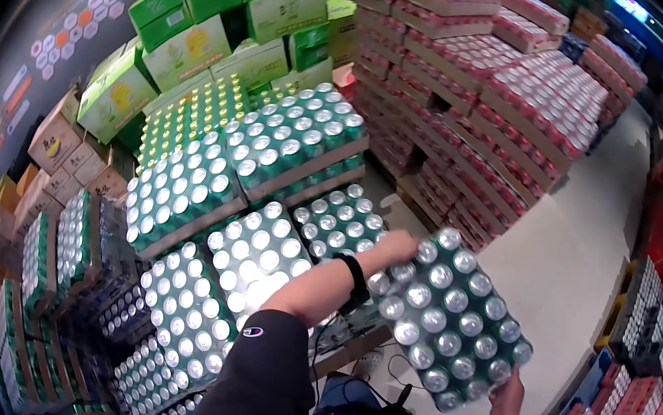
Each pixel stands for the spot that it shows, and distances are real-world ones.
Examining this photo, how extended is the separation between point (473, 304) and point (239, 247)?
24.32 inches

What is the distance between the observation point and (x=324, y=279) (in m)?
0.383

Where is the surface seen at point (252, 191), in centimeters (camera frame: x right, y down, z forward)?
(-22.3, -4.5, 72.5)

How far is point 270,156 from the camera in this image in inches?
27.28

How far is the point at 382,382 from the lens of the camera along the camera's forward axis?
114.9 centimetres

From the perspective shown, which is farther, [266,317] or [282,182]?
[282,182]

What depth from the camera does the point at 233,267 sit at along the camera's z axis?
2.255 ft

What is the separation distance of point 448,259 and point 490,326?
0.618ft

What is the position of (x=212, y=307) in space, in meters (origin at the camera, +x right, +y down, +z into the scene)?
(-0.333, 0.264, 0.640)

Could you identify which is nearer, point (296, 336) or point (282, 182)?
point (296, 336)

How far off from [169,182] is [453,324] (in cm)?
85.4

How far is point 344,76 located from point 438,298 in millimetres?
1388

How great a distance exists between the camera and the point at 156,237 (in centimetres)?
66.2

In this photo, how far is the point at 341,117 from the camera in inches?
29.84

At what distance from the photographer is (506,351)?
43.0 cm

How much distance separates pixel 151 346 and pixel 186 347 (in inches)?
17.96

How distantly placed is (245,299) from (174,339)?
0.267 m

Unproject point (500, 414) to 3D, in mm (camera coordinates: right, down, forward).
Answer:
(306, 394, 309)

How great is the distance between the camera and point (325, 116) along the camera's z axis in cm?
77.8

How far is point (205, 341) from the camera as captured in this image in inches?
22.93
